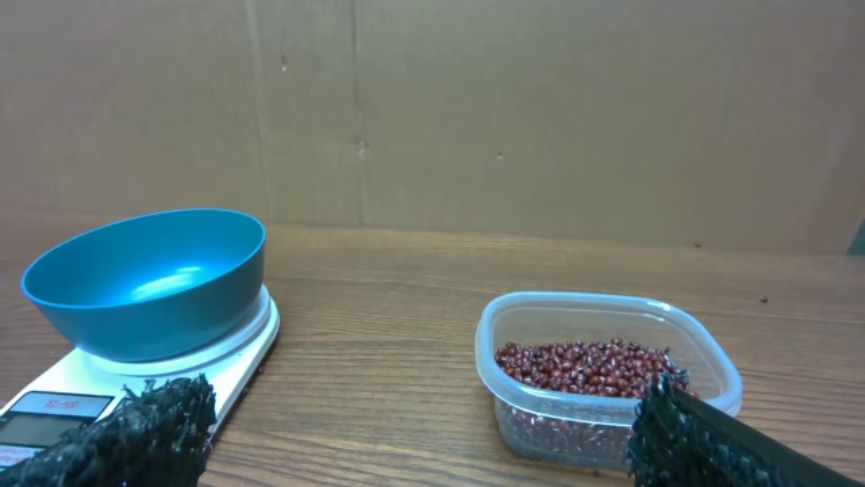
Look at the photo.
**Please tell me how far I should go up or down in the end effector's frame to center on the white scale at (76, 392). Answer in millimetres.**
It's 161 mm down.

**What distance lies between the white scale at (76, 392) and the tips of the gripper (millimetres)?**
My estimate: 347 mm.

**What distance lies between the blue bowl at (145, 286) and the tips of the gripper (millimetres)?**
My estimate: 405 mm.

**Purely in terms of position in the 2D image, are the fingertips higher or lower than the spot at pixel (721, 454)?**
The fingertips are higher in the 2D image.

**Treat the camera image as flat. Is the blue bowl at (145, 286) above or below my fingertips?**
In the camera image, the blue bowl at (145, 286) is above the fingertips.

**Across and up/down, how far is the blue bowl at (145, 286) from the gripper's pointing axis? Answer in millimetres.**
Move the gripper 264 mm left and 134 mm down.

